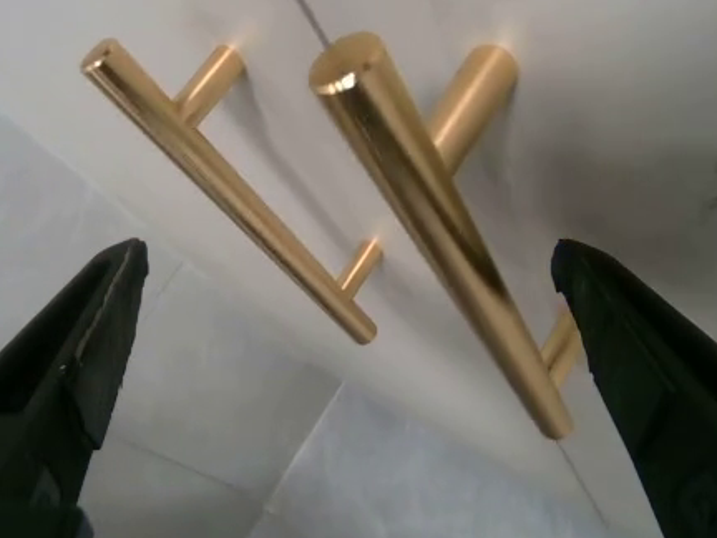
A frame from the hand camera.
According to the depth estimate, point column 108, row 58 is 12.2 centimetres from the camera.
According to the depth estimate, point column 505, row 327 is 11.7 centimetres from the camera.
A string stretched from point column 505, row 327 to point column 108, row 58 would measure 10.9 centimetres.
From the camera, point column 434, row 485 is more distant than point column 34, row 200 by 26.8 centimetres.
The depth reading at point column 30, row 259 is 49.1 centimetres.
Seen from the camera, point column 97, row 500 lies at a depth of 62.1 centimetres.
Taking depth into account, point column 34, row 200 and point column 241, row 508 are 54.0 centimetres apart.
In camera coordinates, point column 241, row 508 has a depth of 79.0 centimetres.
